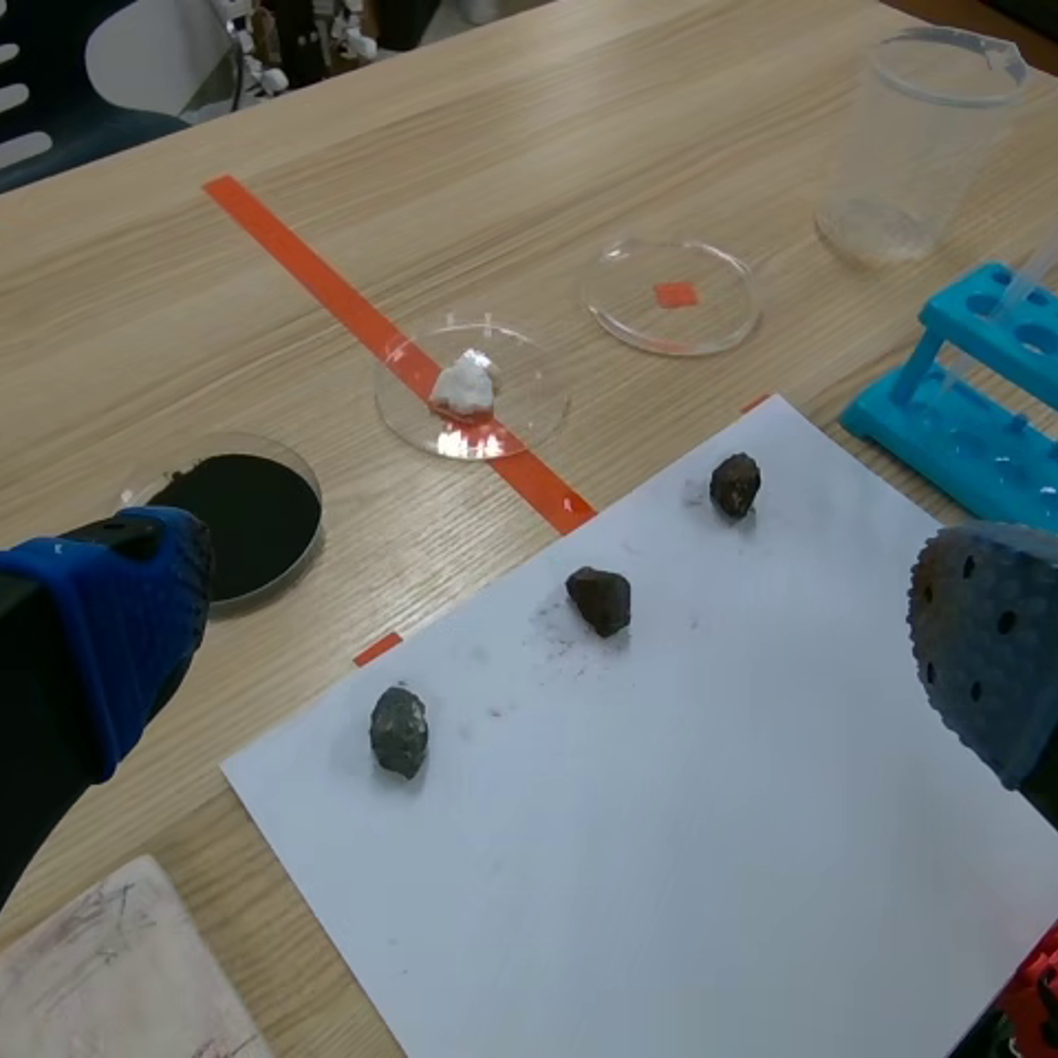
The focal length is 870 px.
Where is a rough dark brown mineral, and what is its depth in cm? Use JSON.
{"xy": [600, 596], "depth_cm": 32.8}
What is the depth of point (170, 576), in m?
0.105
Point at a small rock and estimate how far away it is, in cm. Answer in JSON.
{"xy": [737, 474], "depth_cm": 36.0}
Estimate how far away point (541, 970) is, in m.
0.264
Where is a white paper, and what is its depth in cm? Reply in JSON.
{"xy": [704, 836], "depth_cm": 29.0}
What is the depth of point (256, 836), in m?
0.287
